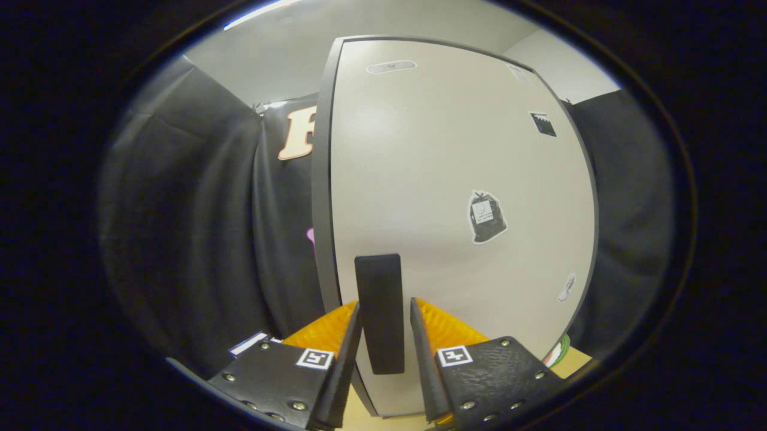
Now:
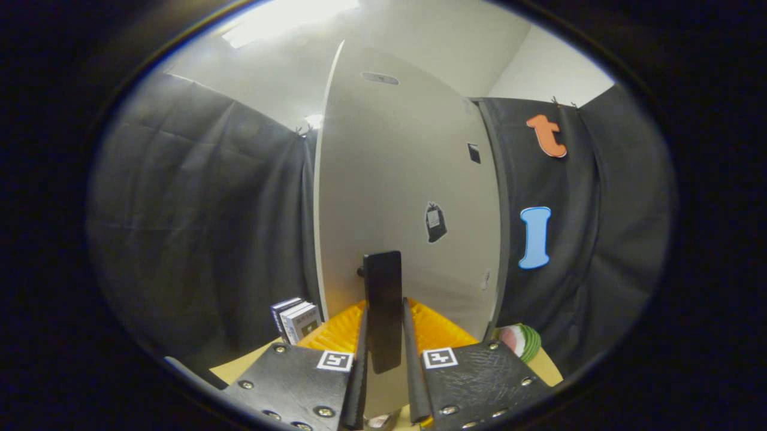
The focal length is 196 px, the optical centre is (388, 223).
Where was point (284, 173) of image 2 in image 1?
[230, 157]
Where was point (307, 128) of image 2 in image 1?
[266, 105]
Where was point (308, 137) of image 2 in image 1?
[267, 116]
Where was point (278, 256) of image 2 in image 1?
[225, 270]
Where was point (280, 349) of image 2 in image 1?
on the gripper
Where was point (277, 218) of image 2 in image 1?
[220, 218]
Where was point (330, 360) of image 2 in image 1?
on the gripper
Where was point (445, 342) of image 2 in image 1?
on the gripper
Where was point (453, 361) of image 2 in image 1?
on the gripper
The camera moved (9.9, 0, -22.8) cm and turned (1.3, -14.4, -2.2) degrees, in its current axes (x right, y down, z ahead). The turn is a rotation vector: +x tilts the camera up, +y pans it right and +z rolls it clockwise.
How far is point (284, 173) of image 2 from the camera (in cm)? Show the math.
Match in image 1: (230, 157)
Lens distortion: too large to triangulate
Estimated depth ≈ 91.2 cm
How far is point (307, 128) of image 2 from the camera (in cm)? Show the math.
Match in image 1: (266, 105)
Lens distortion: too large to triangulate
Estimated depth ≈ 105.2 cm
